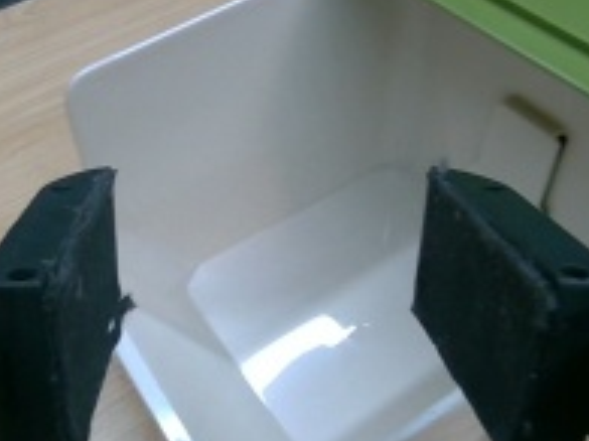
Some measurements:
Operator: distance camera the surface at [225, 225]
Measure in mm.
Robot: Its depth is about 274 millimetres.
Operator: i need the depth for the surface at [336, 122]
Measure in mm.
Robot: Maybe 271 millimetres.
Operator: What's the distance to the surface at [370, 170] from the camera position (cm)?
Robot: It's 31.1 centimetres away.
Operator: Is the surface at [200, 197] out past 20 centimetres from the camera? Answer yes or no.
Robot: Yes
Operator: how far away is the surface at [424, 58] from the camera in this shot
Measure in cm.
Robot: The camera is 26.1 centimetres from the surface at [424, 58].
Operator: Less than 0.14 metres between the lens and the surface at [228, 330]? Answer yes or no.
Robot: No
